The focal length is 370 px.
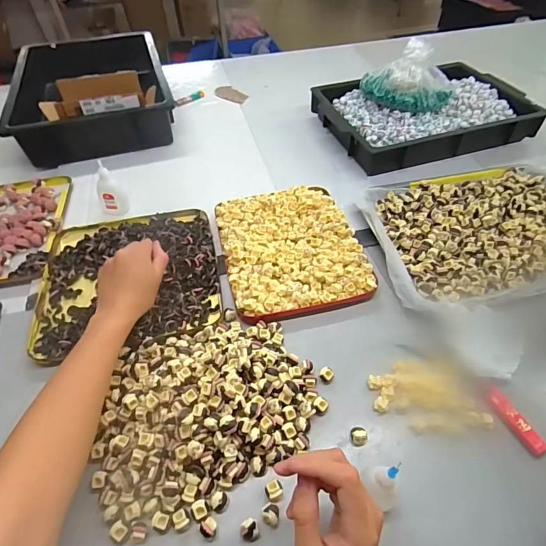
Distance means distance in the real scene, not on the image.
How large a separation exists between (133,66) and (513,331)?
1088mm

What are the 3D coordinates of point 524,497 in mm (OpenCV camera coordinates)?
(245, 218, 356)

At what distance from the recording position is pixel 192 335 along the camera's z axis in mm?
465

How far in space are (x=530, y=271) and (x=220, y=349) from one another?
1.424ft

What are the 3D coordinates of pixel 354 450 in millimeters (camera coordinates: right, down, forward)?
(84, 185, 380)

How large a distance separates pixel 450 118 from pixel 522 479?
627 millimetres

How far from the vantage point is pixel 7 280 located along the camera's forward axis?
53.5 centimetres

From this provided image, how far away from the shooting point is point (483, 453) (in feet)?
1.235

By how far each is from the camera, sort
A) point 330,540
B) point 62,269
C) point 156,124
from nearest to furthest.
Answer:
point 330,540, point 62,269, point 156,124

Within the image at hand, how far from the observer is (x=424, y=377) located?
0.423 meters

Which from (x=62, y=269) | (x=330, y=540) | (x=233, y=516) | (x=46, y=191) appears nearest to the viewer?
(x=330, y=540)

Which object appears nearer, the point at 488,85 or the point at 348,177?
the point at 348,177

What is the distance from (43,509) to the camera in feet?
0.894

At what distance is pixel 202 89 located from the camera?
3.158 feet

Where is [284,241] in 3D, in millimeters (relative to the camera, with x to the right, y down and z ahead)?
(17, -49, 569)

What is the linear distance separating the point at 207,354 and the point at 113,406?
4.73 inches

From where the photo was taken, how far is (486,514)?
1.163 feet

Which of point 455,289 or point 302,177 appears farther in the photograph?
point 302,177

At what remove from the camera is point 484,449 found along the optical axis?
0.378 m

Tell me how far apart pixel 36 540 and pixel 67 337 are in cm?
24.4

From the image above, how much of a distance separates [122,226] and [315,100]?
19.41 inches

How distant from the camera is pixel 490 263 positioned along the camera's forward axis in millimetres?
511

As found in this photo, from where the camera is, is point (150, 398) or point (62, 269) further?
point (62, 269)
